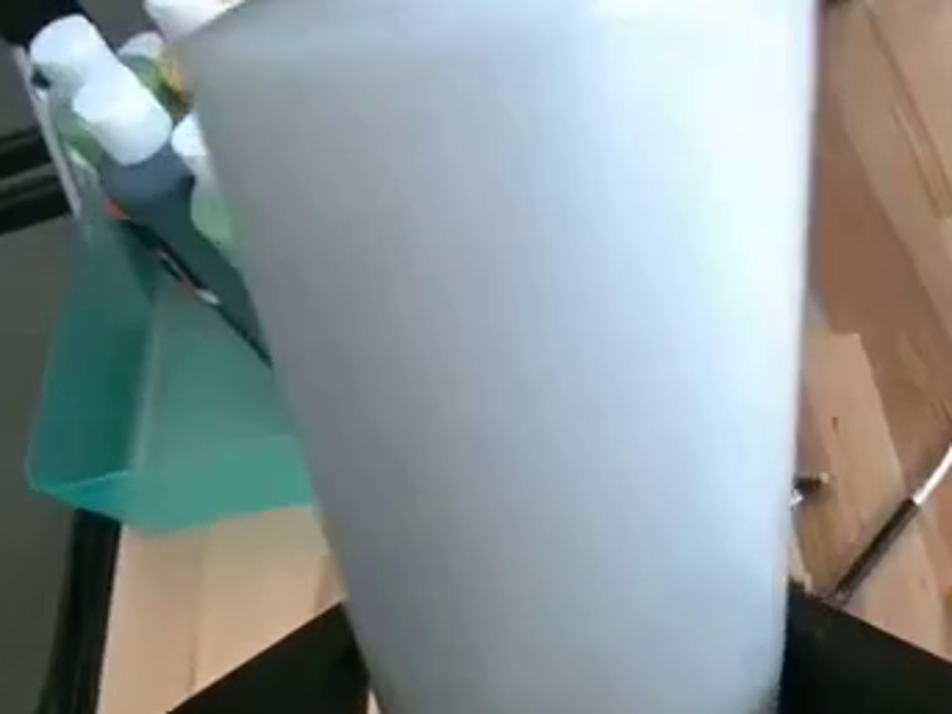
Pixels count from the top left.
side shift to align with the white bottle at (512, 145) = 10 millimetres left
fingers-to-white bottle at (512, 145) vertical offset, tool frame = 55 millimetres up
